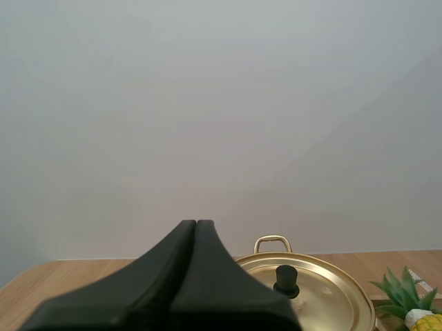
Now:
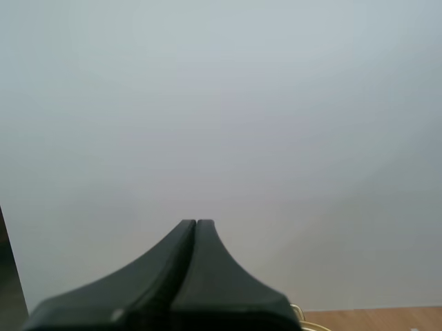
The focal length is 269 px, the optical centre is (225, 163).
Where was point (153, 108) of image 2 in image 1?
[121, 0]
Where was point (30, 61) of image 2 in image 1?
out of view
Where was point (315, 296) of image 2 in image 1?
[301, 237]
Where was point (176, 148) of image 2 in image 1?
[149, 54]
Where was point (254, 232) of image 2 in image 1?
[237, 161]
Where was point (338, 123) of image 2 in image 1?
[341, 33]
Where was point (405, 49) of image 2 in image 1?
out of view
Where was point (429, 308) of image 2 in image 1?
[420, 251]
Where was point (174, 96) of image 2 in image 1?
out of view
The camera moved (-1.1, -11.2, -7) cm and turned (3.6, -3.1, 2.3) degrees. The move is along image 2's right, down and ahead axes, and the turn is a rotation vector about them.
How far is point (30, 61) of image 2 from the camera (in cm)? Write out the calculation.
Same point in image 1: out of view, so can't triangulate
Depth by eye ≈ 46.0 cm
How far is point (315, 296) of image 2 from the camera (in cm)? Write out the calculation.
Same point in image 1: (301, 237)
Lens distortion: small
Corrected for the turn = (301, 237) rotated by (-3.6, 3.1, -2.3) degrees = (322, 253)
Disparity in y = 253 - 296 = -43 px
Pixels from centre = 253 - 163 = 90 px
Depth = (focal length × move down - pixels from centre × move ahead) / disparity = (269 × (-11.2) - 90 × (-7)) / (-43) = (-3012.8 - (-630)) / (-43) = -2382.8 / (-43) = 55.4 cm
